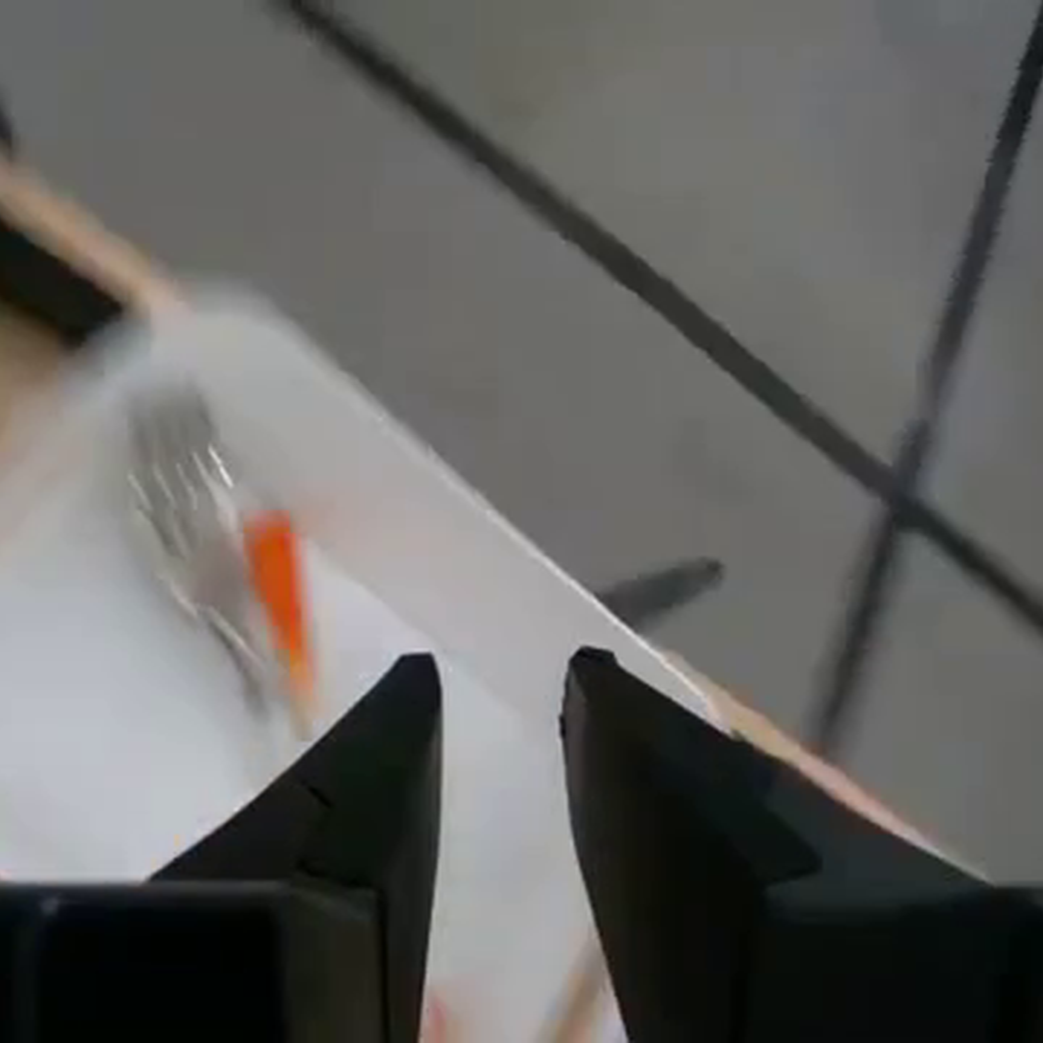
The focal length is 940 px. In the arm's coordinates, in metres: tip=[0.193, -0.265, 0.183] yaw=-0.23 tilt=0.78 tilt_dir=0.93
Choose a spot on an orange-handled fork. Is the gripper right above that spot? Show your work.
Orange-handled fork: at (224, 566)
Where the gripper would land: (222, 789)
Error right in the image ≈ -0.006 m
Error up in the image ≈ 0.063 m
Image right, in the arm's axes = (cos(yaw), sin(yaw)) = (cos(-0.23), sin(-0.23)) = (0.974, -0.228)
Image up, in the arm's axes = (-sin(yaw), cos(yaw)) = (0.228, 0.974)
Move = error right · image right + error up · image up = -0.006 · (0.974, -0.228) + 0.063 · (0.228, 0.974) = (0.009, 0.063) m
New position = tip + move = (0.193, -0.265) + (0.009, 0.063) = (0.202, -0.202) m
Distance to move = √(0.009² + 0.063²) = 0.064 m
Lined up (within 0.02 m)? 0.064 ≥ 0.02, so no
